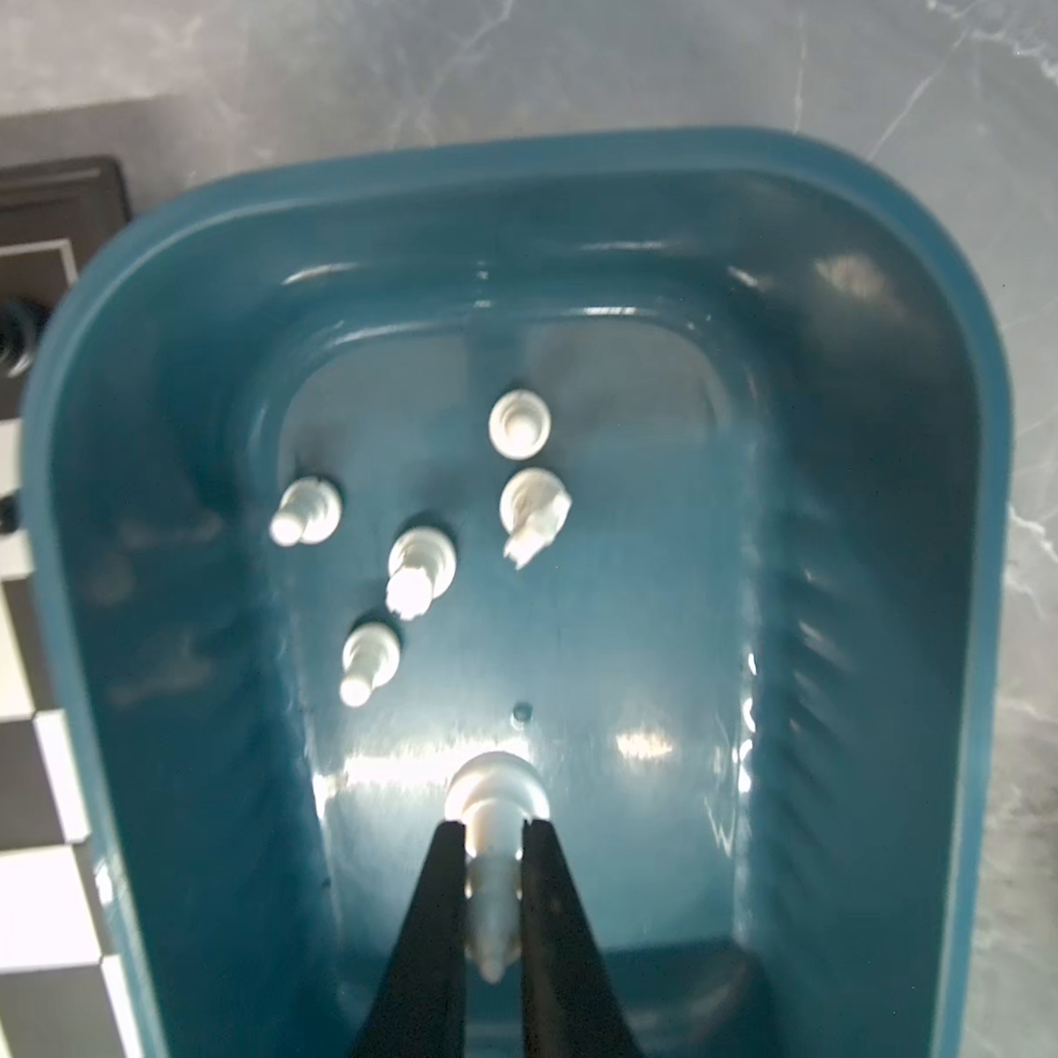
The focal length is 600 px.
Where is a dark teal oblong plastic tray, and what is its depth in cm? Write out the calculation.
Location: (986, 459)
Edge pixels: (35, 592), (1002, 592)
Span in pixels = 1002 - 35 = 967 px
Physical span: about 16.4 cm
Distance from the camera = focal length * physical span / span in pixels = 600 * 16.4 / 967 = 10.2 cm
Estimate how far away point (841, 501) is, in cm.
13.2
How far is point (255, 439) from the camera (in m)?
0.15
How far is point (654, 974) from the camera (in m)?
0.19
